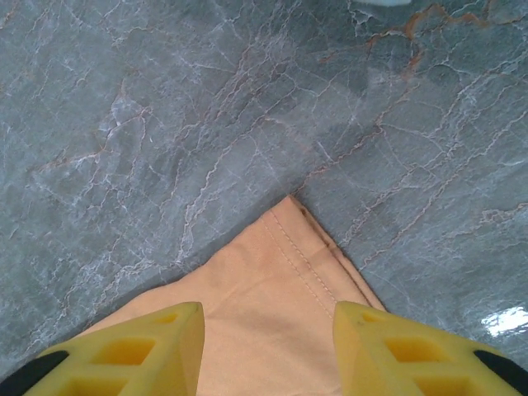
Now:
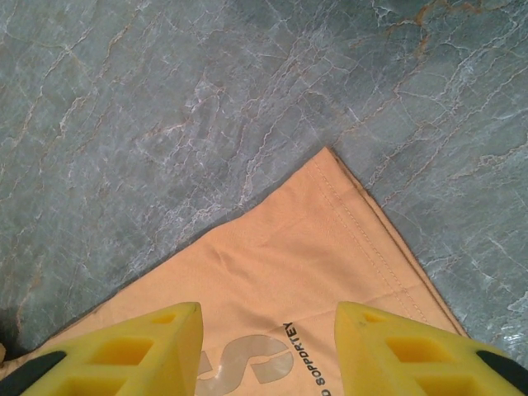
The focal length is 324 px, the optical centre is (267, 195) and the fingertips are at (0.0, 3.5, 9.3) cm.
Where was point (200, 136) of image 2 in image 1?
[121, 171]
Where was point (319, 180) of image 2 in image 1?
[280, 238]
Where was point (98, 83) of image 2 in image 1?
out of view
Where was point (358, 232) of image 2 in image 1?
[331, 303]
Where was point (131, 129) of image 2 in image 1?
[25, 156]
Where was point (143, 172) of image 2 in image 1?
[46, 214]
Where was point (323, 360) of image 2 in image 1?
out of view
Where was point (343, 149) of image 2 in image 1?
[311, 195]
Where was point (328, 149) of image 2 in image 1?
[292, 198]
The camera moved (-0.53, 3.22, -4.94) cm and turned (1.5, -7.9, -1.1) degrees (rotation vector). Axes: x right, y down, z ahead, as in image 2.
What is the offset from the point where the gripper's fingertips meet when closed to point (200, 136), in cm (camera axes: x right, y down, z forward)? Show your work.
Same point in image 1: (121, 171)
Lens distortion: small
With the camera's turn undone = (121, 171) rotated by (-1.5, 7.9, 1.1) degrees = (172, 178)
Disparity in y = 178 - 136 = 42 px
Pixels from centre = 178 - 195 = -17 px
Depth = (focal length × move down - pixels from centre × move ahead) / disparity = (324 × 3.22 - (-17) × (-4.94)) / 42 = (1043.28 - 83.98) / 42 = 959.3 / 42 = 22.8 cm
Right of the camera = (x - centre x) × depth / focal length = (200 - 267) × 22.8 / 324 = -4.7 cm
Down from the camera = (y - centre y) × depth / focal length = (136 - 195) × 22.8 / 324 = -4.2 cm
Offset = (right, down, depth) - fingertips = (-4.7, -4.2, 22.8) - (0.0, 3.5, 9.3) = (-4.7, -7.7, 13.5) cm
Between the fingers? no
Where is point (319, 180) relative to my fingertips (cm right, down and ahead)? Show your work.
Same point in image 1: (280, 238)
Lens distortion: small
With the camera's turn undone = (280, 238) rotated by (-1.5, 7.9, 1.1) degrees = (324, 248)
Disparity in y = 248 - 180 = 68 px
Pixels from centre = 248 - 195 = 53 px
Depth = (focal length × move down - pixels from centre × move ahead) / disparity = (324 × 3.22 - 53 × (-4.94)) / 68 = (1043.28 - (-261.82)) / 68 = 1305.1 / 68 = 19.2 cm
Right of the camera = (x - centre x) × depth / focal length = (319 - 267) × 19.2 / 324 = 3.1 cm
Down from the camera = (y - centre y) × depth / focal length = (180 - 195) × 19.2 / 324 = -0.9 cm
Offset = (right, down, depth) - fingertips = (3.1, -0.9, 19.2) - (0.0, 3.5, 9.3) = (3.1, -4.4, 9.9) cm
Between the fingers? no
